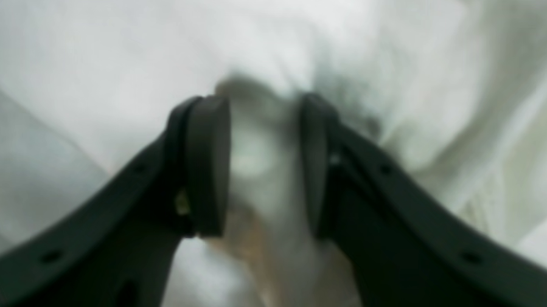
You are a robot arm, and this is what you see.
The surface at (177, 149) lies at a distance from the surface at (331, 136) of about 4.0 cm.
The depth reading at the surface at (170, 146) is 8.6 cm.
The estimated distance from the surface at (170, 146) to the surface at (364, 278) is 5.8 cm.
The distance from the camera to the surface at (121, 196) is 7.2 cm.
